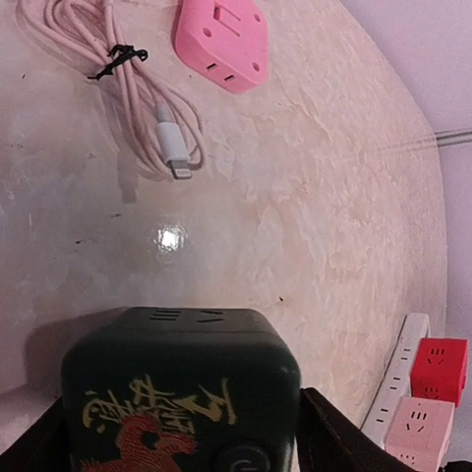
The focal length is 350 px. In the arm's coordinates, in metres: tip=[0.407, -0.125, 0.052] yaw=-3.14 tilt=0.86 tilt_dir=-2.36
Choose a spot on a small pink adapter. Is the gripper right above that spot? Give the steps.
Small pink adapter: pixel (221, 34)
Spot straight below the gripper: (189, 408)
Offset right in the picture ≈ 0.044 m
Offset up in the picture ≈ 0.158 m
Picture right, in the arm's axes = (cos(yaw), sin(yaw)) = (cos(-3.14), sin(-3.14)) = (-1.000, -0.002)
Picture up, in the arm's axes = (-sin(yaw), cos(yaw)) = (0.002, -1.000)
Move = offset right · picture right + offset up · picture up = 0.044 · (-1.000, -0.002) + 0.158 · (0.002, -1.000) = (-0.044, -0.158) m
Goal = tip + move = (0.407, -0.125) + (-0.044, -0.158) = (0.363, -0.283) m
Length of the move = √((-0.044)² + (-0.158)²) = 0.164 m
Lined up (within 0.02 m)? 0.164 ≥ 0.02, so no
